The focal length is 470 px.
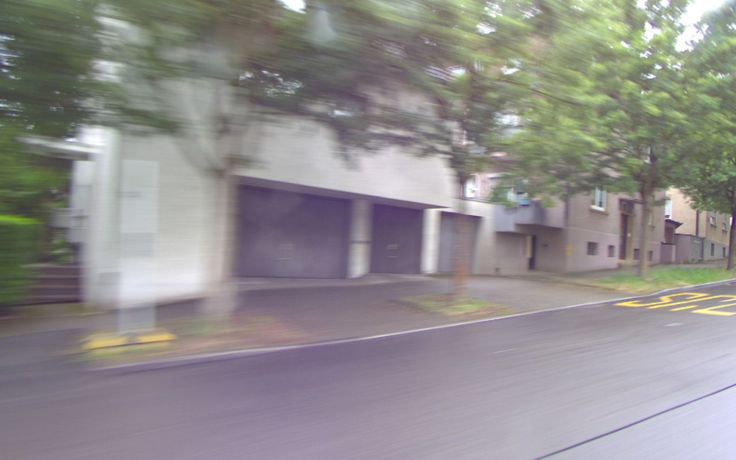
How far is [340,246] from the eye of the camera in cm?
1469

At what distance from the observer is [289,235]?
44.7 feet

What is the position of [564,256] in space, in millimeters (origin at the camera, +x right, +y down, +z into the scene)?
(6563, 861, 15911)

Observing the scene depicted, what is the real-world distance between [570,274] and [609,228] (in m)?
6.72

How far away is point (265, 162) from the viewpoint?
11.5 meters

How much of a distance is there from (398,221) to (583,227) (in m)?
9.04

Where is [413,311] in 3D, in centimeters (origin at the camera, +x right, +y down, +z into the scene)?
(91, 157, 944)

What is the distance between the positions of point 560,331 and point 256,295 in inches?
241

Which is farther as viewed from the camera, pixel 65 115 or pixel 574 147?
pixel 574 147

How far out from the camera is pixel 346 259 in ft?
48.3

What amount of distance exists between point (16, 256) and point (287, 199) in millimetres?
6681

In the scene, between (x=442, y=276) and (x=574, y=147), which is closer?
(x=574, y=147)

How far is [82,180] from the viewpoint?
45.0 feet

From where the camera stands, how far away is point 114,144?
9.48 meters

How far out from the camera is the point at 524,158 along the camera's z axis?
13.4 m

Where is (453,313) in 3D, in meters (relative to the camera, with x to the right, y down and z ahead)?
(1.72, 1.62, 9.44)

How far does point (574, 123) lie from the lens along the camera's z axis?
39.2 feet

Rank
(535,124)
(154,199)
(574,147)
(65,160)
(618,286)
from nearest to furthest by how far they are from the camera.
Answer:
(154,199) < (535,124) < (574,147) < (618,286) < (65,160)

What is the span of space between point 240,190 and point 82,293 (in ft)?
14.5

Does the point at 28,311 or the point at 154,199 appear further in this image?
the point at 154,199

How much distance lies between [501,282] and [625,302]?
3712 millimetres

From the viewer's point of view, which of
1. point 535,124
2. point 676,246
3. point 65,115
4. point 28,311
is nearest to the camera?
point 65,115

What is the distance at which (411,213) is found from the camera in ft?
53.8
